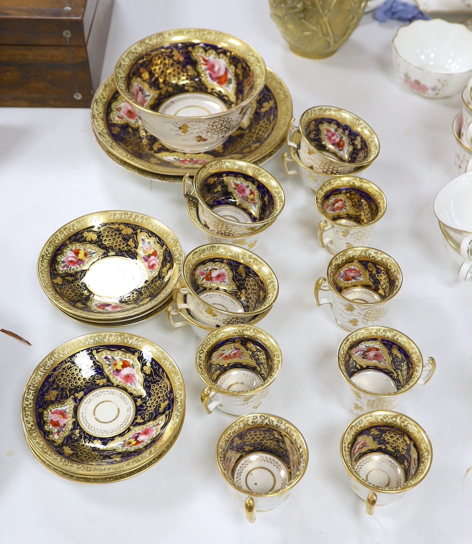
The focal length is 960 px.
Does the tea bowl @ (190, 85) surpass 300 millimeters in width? No.
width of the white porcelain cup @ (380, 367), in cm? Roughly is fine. 8 centimeters.
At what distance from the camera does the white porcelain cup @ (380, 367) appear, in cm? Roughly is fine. 87 centimeters.
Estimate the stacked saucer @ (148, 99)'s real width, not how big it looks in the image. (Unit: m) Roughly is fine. 0.21 meters.
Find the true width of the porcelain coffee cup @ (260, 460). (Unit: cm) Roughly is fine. 8 centimeters.
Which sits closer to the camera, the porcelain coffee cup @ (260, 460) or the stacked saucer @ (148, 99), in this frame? The porcelain coffee cup.
